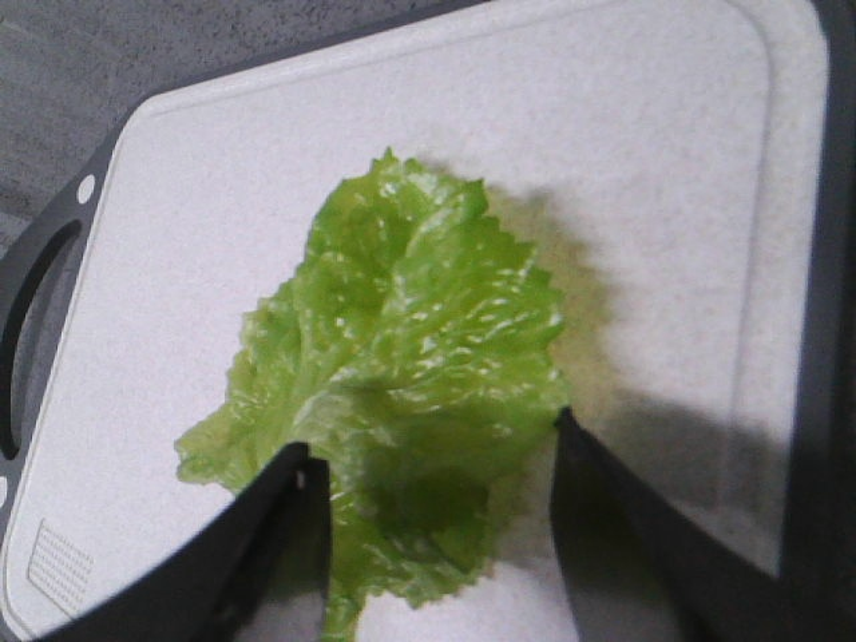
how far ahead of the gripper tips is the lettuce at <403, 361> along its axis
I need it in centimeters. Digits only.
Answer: 2.2
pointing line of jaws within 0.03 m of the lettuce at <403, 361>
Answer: Yes.
